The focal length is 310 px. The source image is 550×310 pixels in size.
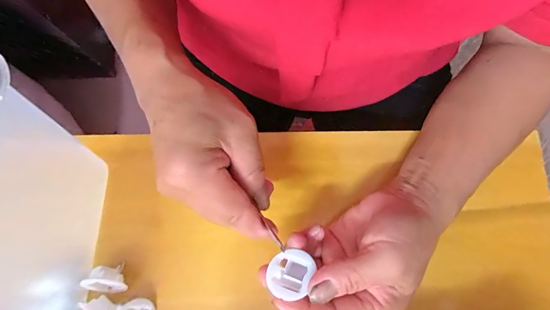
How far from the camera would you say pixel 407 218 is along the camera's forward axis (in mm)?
201

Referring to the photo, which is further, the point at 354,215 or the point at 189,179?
the point at 354,215

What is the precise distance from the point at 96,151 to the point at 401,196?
26.2 cm

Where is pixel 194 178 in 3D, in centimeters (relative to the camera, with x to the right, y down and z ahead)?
(-4.4, 1.3, 17.4)

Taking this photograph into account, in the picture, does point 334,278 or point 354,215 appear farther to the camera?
point 354,215

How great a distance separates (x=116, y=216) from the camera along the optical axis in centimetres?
28.6

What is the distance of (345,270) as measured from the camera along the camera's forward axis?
0.615ft

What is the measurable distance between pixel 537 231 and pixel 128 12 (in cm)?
38.2

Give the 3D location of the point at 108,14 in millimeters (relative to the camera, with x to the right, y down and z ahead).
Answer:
(-118, -100, 235)

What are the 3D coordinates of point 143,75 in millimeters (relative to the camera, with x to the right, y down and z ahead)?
(-84, -51, 209)

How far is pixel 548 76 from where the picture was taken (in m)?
0.243

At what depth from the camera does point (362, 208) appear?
0.775 feet

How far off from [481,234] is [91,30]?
871 mm

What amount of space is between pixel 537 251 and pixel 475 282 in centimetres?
6.3

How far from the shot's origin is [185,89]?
19.1 cm

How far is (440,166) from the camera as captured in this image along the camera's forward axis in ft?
0.780

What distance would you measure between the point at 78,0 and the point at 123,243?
683mm

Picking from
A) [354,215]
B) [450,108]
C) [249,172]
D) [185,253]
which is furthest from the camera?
[185,253]

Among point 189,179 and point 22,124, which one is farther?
point 22,124

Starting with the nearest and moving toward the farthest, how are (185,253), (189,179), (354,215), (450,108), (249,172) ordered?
(189,179) → (249,172) → (354,215) → (450,108) → (185,253)

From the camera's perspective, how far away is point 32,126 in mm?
394

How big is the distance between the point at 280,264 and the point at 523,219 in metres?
0.232

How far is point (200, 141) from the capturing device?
17.9 centimetres
